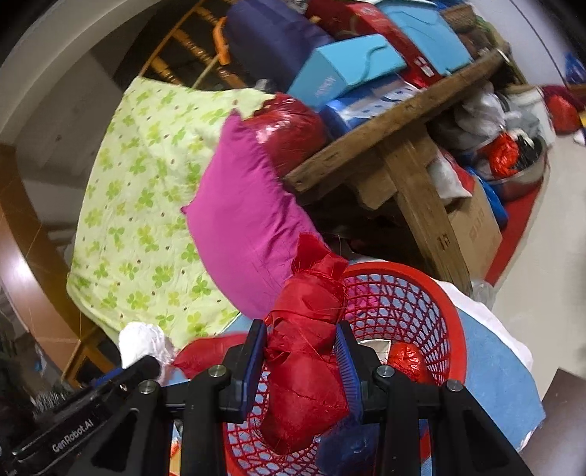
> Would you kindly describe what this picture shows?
A black gripper holds a twisted red plastic bag over a round red basket, with a cushion, patterned fabric and a cluttered wooden shelf behind it.
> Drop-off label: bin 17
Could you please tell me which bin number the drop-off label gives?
Bin 17
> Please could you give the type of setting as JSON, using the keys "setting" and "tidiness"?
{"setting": "indoor room", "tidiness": "cluttered"}
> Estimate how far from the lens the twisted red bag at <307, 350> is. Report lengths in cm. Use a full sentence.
As far as I can tell, the twisted red bag at <307, 350> is 10.3 centimeters from the camera.
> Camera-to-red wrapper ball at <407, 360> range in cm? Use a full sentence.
The camera is separated from the red wrapper ball at <407, 360> by 20.3 centimeters.
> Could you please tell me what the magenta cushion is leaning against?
The green patterned fabric
